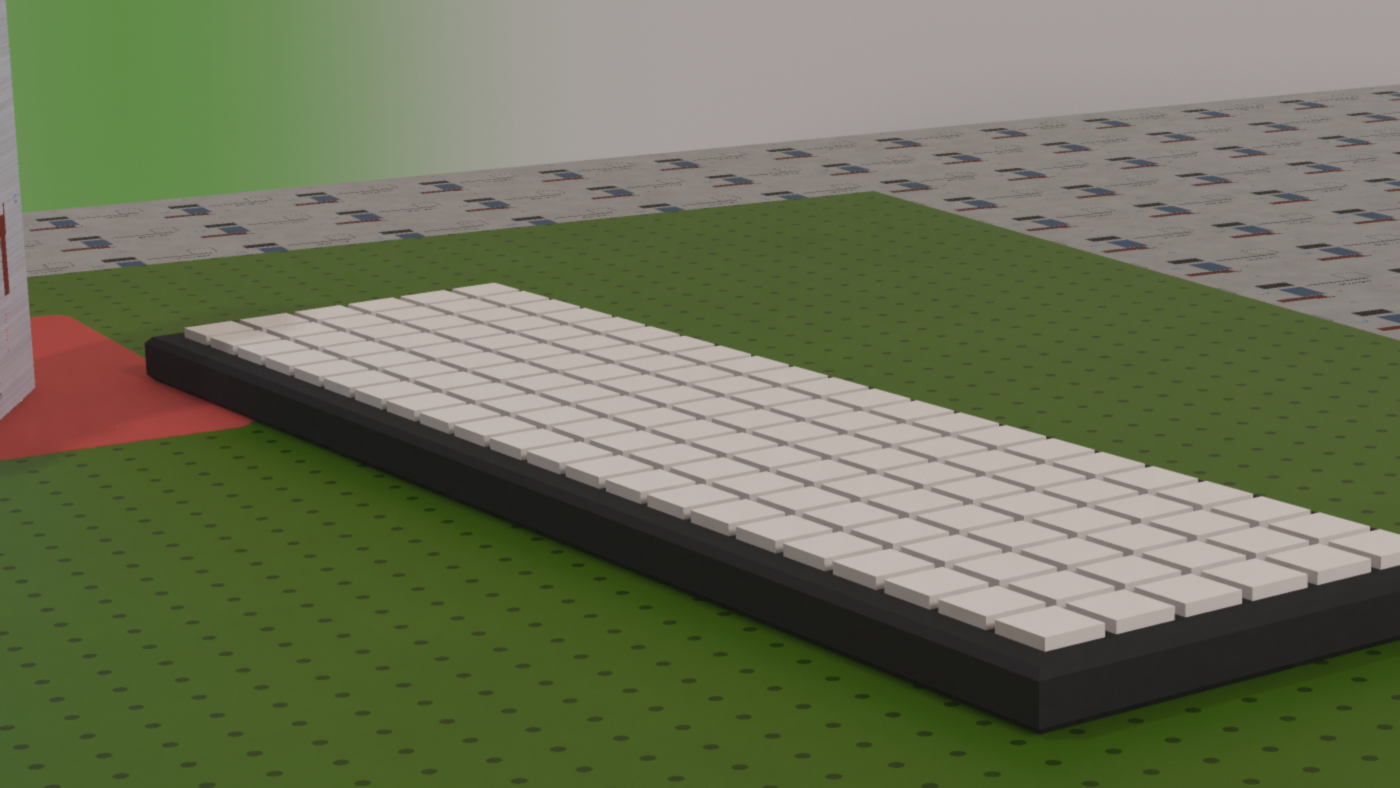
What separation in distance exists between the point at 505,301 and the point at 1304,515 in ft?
1.137

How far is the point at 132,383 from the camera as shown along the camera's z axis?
0.975 metres

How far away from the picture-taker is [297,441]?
894mm

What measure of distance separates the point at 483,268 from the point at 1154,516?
1.557 feet

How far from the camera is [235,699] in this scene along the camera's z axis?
665mm

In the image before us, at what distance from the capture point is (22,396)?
953 millimetres

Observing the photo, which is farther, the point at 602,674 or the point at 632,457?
the point at 632,457

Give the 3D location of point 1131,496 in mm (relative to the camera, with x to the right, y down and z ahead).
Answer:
(102, 24, 744)

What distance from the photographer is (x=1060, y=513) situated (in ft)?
2.386

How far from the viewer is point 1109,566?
683 millimetres

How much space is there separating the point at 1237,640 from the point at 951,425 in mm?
177

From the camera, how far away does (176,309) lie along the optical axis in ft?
3.586

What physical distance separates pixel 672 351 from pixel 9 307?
201 mm

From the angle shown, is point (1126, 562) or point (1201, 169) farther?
point (1201, 169)

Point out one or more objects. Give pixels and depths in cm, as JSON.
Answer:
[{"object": "keyboard", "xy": [816, 500], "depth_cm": 74.5}]

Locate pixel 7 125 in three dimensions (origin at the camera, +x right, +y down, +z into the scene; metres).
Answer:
(-0.208, -0.081, 0.942)

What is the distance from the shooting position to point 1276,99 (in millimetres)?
6483

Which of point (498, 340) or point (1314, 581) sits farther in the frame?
point (498, 340)
